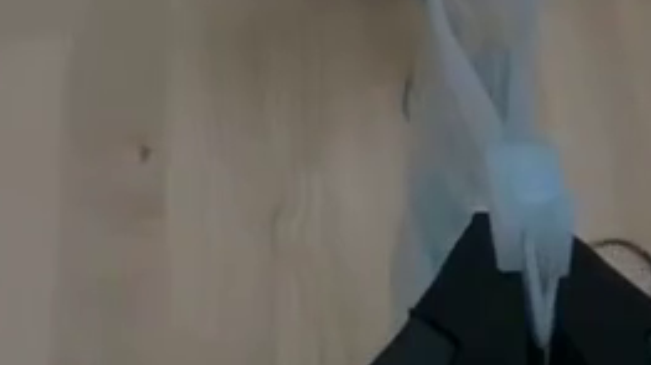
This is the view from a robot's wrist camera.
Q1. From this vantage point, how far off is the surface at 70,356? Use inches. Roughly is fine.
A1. It's 13 in away.

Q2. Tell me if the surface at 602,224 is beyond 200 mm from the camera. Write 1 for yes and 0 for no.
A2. 1

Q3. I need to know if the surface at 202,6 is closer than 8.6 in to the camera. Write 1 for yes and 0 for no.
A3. 0

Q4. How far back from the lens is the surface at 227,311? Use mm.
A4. About 345 mm.

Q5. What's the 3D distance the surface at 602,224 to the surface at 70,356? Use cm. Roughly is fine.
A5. My estimate is 23 cm.

